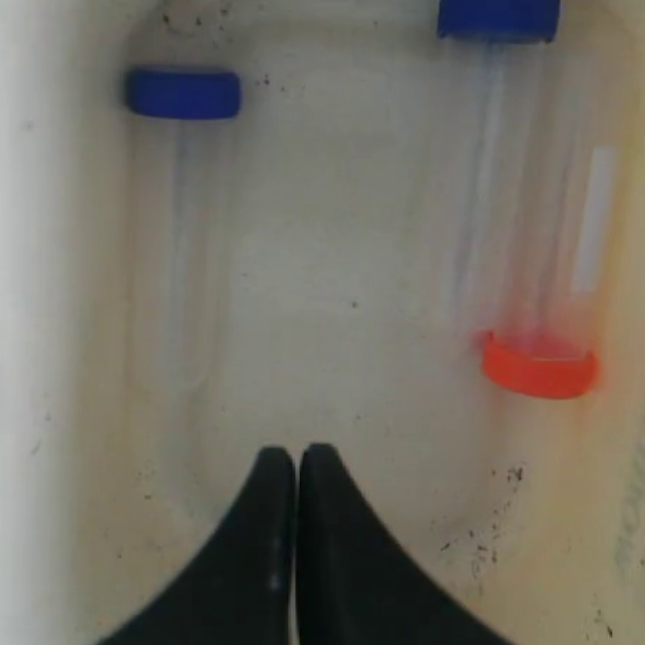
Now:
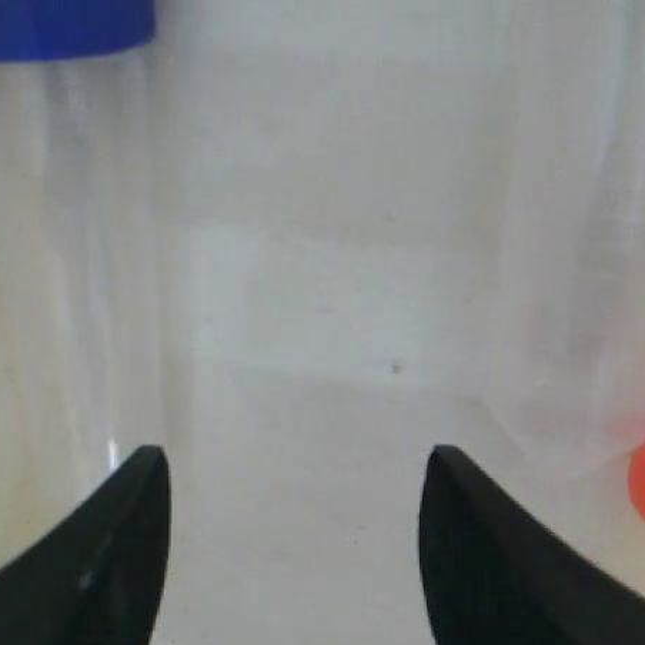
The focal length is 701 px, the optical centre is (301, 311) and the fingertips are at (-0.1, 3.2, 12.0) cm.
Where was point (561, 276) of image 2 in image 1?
[442, 236]
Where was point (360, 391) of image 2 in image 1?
[332, 319]
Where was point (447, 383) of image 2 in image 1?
[383, 311]
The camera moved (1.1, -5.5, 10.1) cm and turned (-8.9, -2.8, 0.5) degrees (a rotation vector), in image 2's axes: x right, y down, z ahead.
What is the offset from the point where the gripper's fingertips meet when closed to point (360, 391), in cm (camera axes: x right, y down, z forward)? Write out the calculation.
In image 1: (332, 319)
Lens distortion: small
Without the rotation = (332, 319) rotated by (8.9, 2.8, -0.5) degrees = (367, 209)
Parallax in y = 209 - 391 = -182 px
Pixels from centre = 209 - 311 = -102 px
Depth = (focal length * move down - pixels from centre * move ahead) / parallax = (701 * (-5.5) - (-102) * 10.1) / (-182) = (-3855.5 - (-1030.2)) / (-182) = -2825.3 / (-182) = 15.5 cm
Right of the camera = (x - centre x) * depth / focal length = (360 - 301) * 15.5 / 701 = 1.3 cm
Down from the camera = (y - centre y) * depth / focal length = (391 - 311) * 15.5 / 701 = 1.8 cm
From the fingertips = (right, down, depth) - fingertips = (1.3, 1.8, 15.5) - (-0.1, 3.2, 12.0) = (1.4, -1.4, 3.5) cm
Between the fingers? no
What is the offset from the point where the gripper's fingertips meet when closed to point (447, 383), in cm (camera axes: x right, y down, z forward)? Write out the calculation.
In image 1: (383, 311)
Lens distortion: small
Without the rotation = (383, 311) rotated by (8.9, 2.8, -0.5) degrees = (419, 200)
Parallax in y = 200 - 383 = -183 px
Pixels from centre = 200 - 311 = -111 px
Depth = (focal length * move down - pixels from centre * move ahead) / parallax = (701 * (-5.5) - (-111) * 10.1) / (-183) = (-3855.5 - (-1121.1)) / (-183) = -2734.4 / (-183) = 14.9 cm
Right of the camera = (x - centre x) * depth / focal length = (447 - 301) * 14.9 / 701 = 3.1 cm
Down from the camera = (y - centre y) * depth / focal length = (383 - 311) * 14.9 / 701 = 1.5 cm
From the fingertips = (right, down, depth) - fingertips = (3.1, 1.5, 14.9) - (-0.1, 3.2, 12.0) = (3.2, -1.7, 2.9) cm
Between the fingers? no
